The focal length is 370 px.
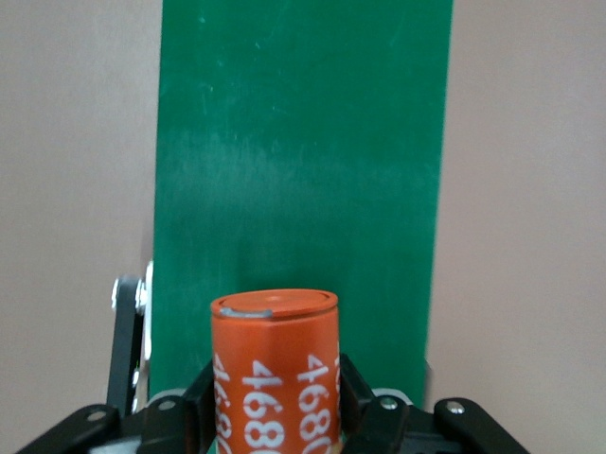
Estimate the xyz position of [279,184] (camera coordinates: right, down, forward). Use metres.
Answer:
(-0.013, -0.023, 0.185)

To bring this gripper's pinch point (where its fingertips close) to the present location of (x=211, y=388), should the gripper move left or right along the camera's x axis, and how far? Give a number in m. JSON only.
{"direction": "left", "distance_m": 0.024}

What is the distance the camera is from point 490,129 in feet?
0.937

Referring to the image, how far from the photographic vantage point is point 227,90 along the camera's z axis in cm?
17.8

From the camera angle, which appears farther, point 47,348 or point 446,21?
point 47,348

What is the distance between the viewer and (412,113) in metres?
0.194

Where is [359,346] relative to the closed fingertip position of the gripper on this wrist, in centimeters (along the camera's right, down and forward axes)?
(3.9, 0.1, 3.5)

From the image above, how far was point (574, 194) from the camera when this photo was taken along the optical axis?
0.303 m

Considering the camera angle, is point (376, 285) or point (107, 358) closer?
point (376, 285)

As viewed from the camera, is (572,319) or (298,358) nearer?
(298,358)

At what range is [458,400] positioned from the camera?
11.3 centimetres

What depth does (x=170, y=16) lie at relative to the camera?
0.171 metres

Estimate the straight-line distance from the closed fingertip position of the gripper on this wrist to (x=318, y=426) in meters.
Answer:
0.045

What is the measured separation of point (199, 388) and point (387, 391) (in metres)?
0.091

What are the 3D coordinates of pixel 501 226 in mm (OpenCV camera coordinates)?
(157, -4, 293)

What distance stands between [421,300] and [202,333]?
0.118m

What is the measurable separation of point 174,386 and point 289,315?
4.10 inches

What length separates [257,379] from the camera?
0.117m

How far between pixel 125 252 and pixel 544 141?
1.083ft

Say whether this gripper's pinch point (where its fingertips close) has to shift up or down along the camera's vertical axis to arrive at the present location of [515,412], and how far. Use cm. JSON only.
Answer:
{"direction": "down", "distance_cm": 9.1}

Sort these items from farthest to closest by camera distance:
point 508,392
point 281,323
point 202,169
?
1. point 508,392
2. point 202,169
3. point 281,323

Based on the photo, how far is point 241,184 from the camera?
0.597 ft

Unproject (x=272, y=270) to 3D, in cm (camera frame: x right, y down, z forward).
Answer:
(-1.7, 2.0, 18.8)

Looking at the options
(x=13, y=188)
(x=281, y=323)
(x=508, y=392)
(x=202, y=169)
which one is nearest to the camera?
(x=281, y=323)

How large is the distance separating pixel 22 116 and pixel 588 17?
422 mm

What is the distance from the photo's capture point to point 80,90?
0.233 meters

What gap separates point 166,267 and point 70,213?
10.6 centimetres
